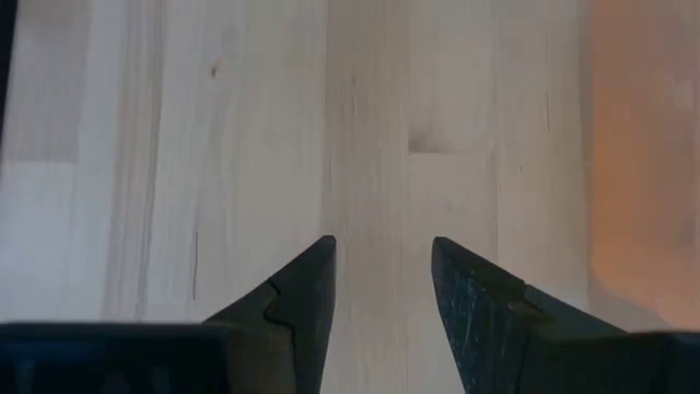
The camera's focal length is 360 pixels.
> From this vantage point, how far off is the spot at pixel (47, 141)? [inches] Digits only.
7.6
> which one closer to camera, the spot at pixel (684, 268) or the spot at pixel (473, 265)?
spot at pixel (473, 265)
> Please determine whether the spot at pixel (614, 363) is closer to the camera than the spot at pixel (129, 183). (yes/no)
Yes
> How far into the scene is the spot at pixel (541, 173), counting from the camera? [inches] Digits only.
7.5
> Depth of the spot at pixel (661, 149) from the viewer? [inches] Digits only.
7.4
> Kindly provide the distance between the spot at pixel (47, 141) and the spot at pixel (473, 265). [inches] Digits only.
9.0
